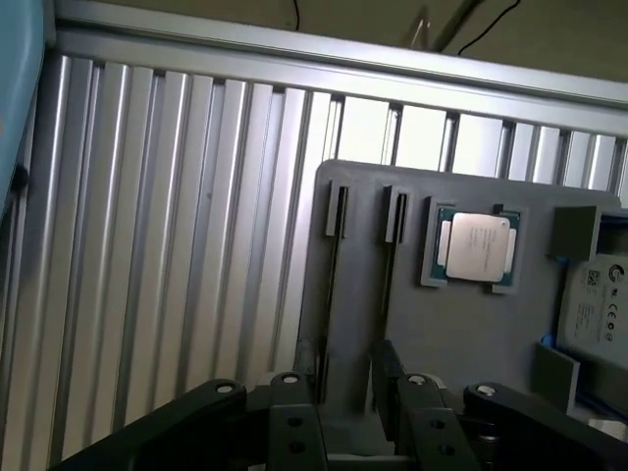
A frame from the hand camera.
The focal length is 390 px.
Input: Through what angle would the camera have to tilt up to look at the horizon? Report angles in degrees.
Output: 88°
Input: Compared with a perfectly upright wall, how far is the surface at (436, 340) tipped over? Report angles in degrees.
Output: 89°
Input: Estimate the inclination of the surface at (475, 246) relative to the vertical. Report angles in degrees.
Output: 89°
